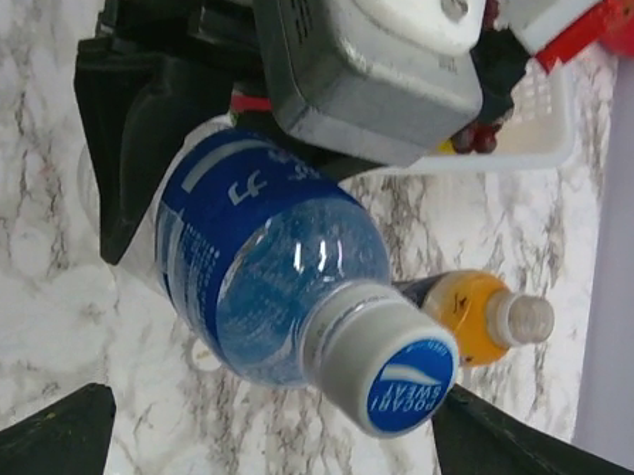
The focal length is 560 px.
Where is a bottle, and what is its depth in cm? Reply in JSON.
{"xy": [491, 319], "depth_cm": 32.1}
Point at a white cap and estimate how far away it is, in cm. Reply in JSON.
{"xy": [383, 362], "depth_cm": 11.6}
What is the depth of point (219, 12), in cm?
14.7
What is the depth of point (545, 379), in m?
0.636
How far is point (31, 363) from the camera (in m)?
0.389
